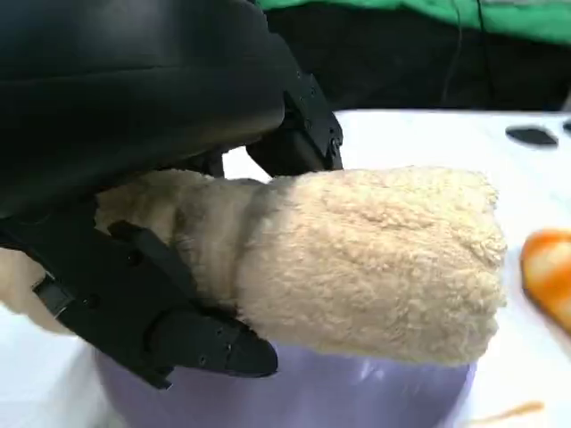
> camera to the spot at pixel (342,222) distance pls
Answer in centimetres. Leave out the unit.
9.6
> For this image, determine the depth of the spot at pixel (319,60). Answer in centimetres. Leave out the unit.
74.9
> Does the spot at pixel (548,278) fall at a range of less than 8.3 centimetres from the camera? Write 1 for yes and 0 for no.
0
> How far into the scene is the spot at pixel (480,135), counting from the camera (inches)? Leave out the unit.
16.2
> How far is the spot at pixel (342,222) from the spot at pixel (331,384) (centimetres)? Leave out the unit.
10.6
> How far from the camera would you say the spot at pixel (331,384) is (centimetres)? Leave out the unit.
16.6
